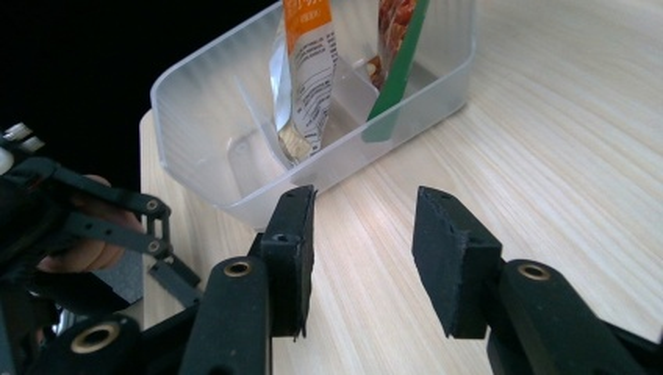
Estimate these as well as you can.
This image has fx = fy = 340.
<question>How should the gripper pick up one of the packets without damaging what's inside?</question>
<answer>Pinch it gently near the top edge.</answer>
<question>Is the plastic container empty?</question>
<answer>No, it holds packets.</answer>
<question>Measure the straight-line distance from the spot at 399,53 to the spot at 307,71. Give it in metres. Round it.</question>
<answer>The spot at 399,53 and the spot at 307,71 sit about 0.08 m from each other.</answer>
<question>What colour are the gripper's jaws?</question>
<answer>The gripper's jaws are black.</answer>
